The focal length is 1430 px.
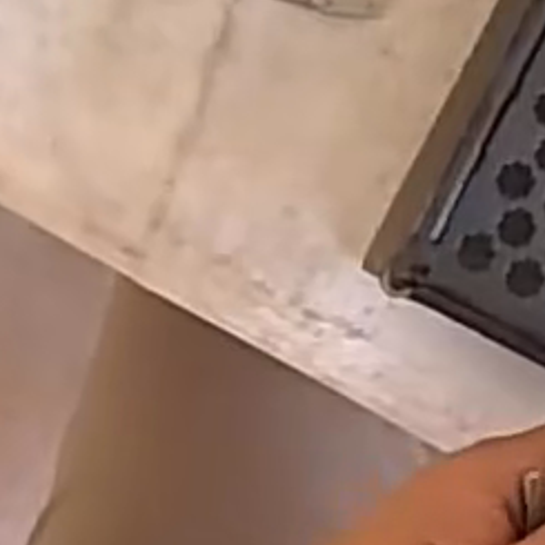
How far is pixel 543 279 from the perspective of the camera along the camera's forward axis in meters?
0.30

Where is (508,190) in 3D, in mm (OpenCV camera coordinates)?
(50, -18, 301)

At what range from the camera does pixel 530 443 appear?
27.4cm

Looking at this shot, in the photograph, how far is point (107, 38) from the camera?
365 millimetres

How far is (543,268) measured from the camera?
301 mm

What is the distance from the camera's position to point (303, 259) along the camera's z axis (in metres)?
0.36

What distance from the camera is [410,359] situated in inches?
14.29

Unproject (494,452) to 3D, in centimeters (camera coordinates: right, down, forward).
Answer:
(4.3, 3.5, 27.3)

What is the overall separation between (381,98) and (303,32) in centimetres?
2.6

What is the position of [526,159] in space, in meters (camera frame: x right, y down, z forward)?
(0.054, -0.024, 0.301)

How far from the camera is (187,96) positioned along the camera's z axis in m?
0.36

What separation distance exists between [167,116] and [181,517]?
0.420 ft

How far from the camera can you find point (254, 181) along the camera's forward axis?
1.197 ft

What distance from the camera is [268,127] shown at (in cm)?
36.7

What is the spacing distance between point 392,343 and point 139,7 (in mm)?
107
